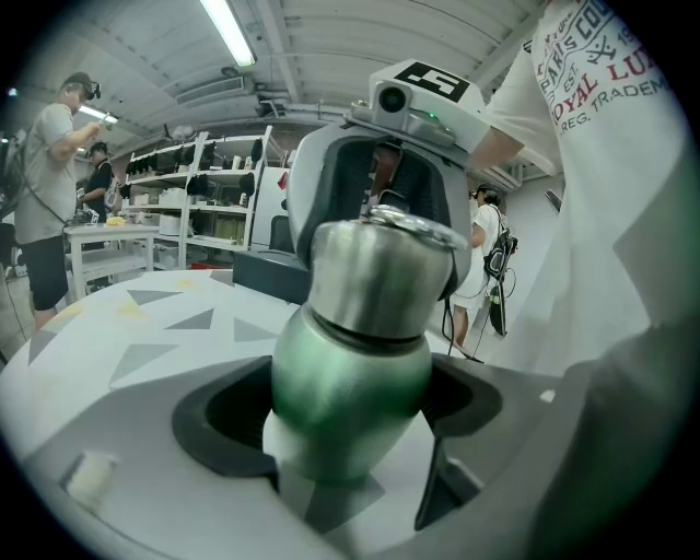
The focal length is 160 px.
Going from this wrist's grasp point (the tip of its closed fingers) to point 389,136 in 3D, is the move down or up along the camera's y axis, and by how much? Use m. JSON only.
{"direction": "up", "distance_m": 0.158}

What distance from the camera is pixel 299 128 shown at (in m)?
1.932

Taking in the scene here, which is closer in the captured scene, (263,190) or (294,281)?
(294,281)

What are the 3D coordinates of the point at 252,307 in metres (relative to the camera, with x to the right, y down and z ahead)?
(-0.150, 0.052, 0.244)

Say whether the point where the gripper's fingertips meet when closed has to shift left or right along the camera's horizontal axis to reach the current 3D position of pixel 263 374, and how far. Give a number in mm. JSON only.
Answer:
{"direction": "left", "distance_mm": 62}

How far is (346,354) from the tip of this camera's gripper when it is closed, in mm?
29

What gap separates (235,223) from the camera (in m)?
1.788

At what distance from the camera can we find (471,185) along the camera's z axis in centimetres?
218.0

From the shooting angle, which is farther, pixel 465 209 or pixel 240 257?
pixel 240 257

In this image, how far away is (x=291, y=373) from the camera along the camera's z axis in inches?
3.42

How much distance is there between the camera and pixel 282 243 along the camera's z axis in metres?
1.501

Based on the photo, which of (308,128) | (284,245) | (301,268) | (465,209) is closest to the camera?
(465,209)

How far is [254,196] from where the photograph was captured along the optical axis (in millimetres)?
1511

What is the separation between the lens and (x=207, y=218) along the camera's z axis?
6.421 ft

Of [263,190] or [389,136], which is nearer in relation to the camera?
[389,136]

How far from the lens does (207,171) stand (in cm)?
139.3

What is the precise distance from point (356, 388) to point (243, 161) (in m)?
2.354

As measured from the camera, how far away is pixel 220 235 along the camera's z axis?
182.9 cm

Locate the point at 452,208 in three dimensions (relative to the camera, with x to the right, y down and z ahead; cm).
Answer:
(6.1, -3.9, 7.9)

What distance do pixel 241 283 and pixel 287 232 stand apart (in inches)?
51.49

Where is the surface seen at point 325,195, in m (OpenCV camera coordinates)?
(-0.010, -0.041, 0.078)

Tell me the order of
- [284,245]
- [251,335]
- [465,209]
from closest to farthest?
[465,209]
[251,335]
[284,245]

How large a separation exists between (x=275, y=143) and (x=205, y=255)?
6.366 ft

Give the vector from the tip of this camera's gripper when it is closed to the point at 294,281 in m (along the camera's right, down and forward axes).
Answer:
(-0.098, -0.044, 0.180)

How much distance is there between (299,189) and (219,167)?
2.270m

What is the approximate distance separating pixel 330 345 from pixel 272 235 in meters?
1.629

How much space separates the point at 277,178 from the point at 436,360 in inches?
76.83
